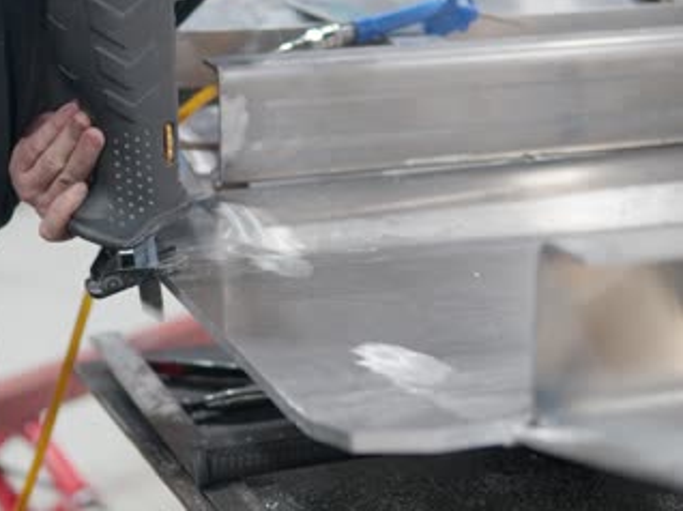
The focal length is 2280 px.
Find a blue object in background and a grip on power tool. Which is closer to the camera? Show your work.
Blue object in background: pixel (422, 16), depth ≈ 184.6 cm
Grip on power tool: pixel (121, 91), depth ≈ 152.7 cm
Compare the depths: 152.7 < 184.6
Closer: grip on power tool
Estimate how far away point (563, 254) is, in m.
1.244
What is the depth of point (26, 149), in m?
1.604
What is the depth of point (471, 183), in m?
1.718
